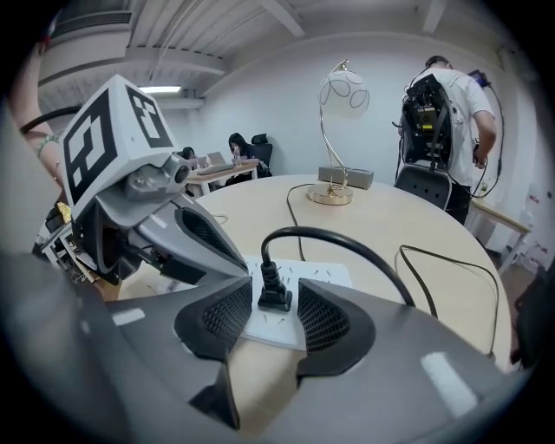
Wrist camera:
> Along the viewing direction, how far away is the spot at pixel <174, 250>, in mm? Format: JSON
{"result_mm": 70}
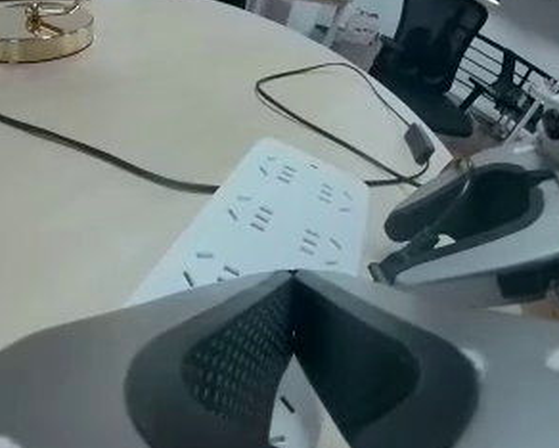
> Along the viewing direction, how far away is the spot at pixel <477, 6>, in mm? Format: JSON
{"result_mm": 891}
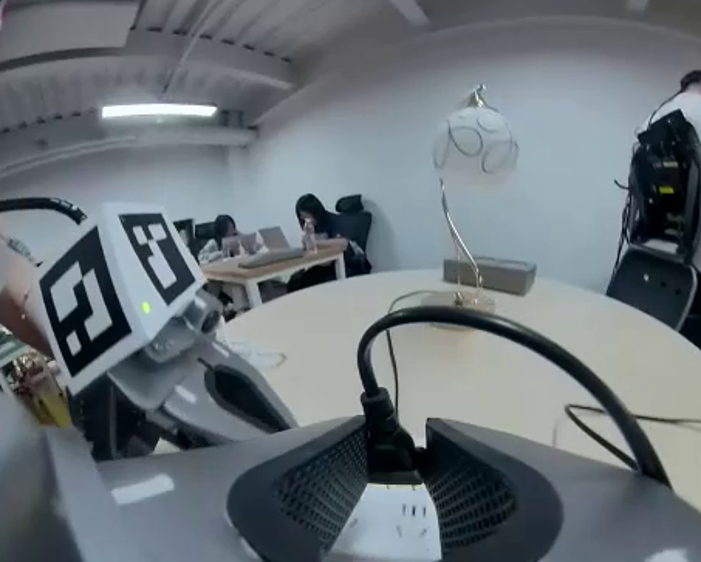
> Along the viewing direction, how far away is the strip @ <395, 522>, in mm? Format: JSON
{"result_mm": 92}
